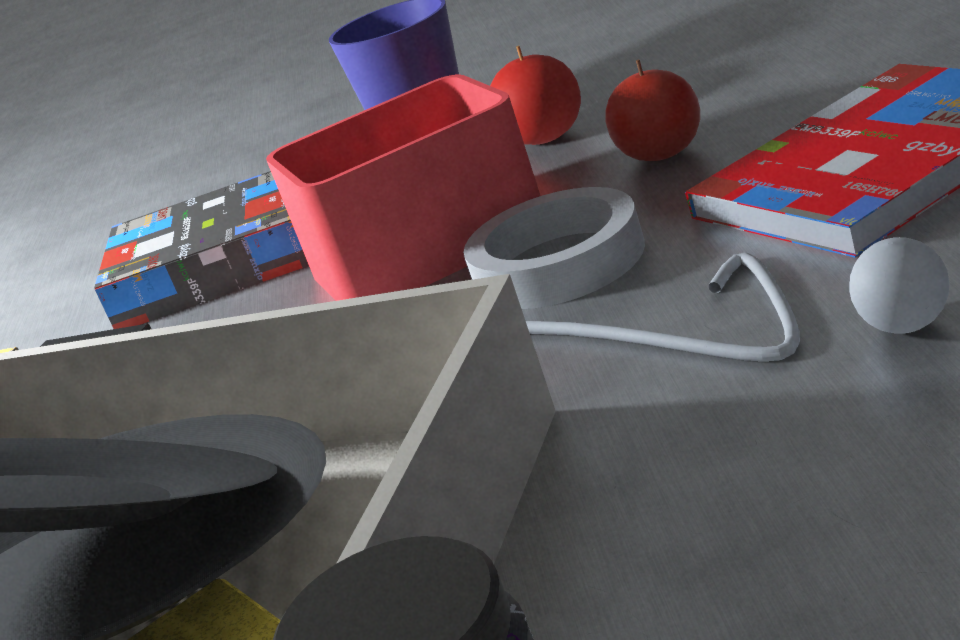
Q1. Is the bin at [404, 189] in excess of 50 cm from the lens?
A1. yes

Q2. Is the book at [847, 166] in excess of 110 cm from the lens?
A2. no

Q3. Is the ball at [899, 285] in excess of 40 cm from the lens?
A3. yes

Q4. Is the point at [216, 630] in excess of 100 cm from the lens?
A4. no

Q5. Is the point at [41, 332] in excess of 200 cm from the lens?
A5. no

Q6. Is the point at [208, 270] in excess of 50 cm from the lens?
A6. yes

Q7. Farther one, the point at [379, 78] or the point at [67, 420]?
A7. the point at [379, 78]

